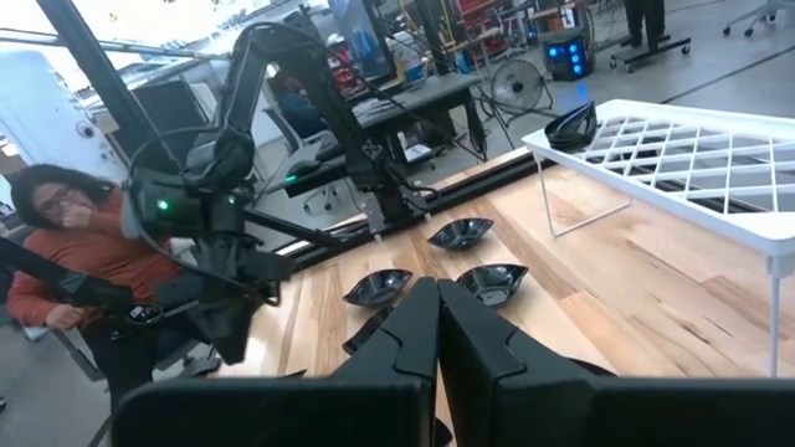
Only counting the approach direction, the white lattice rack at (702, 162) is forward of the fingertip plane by 23.9 cm.
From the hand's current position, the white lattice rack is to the right.
